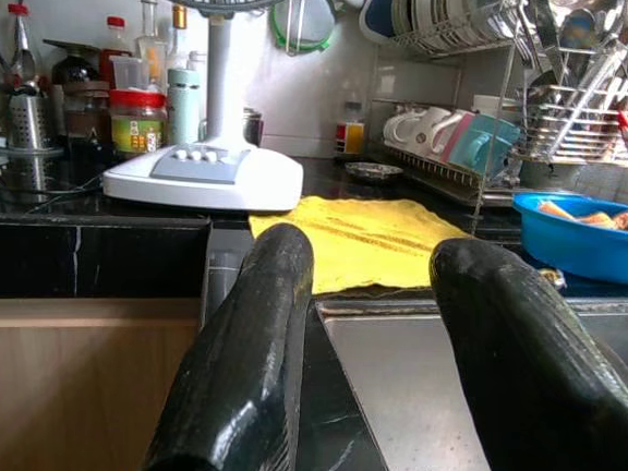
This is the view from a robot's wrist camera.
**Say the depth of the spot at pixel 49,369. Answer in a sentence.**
The spot at pixel 49,369 is at a depth of 50.0 cm.

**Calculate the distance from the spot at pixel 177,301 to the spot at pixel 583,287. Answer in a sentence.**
The spot at pixel 177,301 and the spot at pixel 583,287 sit about 42.2 cm from each other.

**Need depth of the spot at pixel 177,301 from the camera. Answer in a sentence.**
From the lens, the spot at pixel 177,301 is about 51.0 cm away.

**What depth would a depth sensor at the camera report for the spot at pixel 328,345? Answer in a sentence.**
The range from the camera to the spot at pixel 328,345 is 26.8 cm.

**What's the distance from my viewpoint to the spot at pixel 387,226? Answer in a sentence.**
The distance from the camera to the spot at pixel 387,226 comes out to 53.1 cm.

